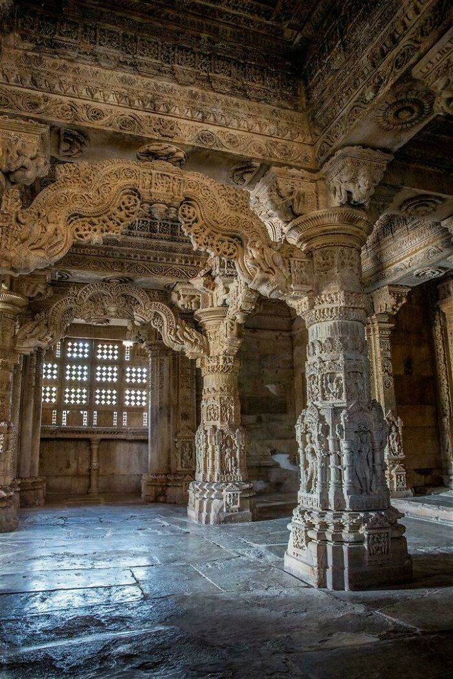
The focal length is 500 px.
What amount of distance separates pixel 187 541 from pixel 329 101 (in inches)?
216

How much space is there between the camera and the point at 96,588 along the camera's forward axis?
14.9 feet

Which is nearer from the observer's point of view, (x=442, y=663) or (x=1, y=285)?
(x=442, y=663)

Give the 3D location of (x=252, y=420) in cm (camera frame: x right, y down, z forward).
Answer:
(61, 194, 1212)

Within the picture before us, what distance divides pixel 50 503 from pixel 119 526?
3.74m

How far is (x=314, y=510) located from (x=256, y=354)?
25.9 ft

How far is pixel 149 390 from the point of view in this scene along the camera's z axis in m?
11.5

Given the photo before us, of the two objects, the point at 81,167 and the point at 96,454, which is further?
the point at 96,454

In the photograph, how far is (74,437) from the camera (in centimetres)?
1297

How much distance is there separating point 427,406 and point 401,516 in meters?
6.06

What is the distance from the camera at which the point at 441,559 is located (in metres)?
5.30

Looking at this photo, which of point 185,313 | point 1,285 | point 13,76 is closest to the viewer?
point 13,76

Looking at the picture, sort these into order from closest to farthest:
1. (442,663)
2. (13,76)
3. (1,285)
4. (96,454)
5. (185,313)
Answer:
1. (442,663)
2. (13,76)
3. (1,285)
4. (185,313)
5. (96,454)

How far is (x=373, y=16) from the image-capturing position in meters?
4.06

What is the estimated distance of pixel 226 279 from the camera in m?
7.86

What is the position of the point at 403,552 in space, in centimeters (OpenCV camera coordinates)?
(161, 193, 458)

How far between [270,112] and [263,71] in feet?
1.51

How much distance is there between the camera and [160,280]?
8727 mm

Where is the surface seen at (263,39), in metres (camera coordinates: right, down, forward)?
(0.36, -2.99, 5.02)

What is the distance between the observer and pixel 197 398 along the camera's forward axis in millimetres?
11672

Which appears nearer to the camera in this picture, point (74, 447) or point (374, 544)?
point (374, 544)

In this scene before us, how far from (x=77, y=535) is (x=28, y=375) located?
14.0 feet

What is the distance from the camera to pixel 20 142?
4.22m
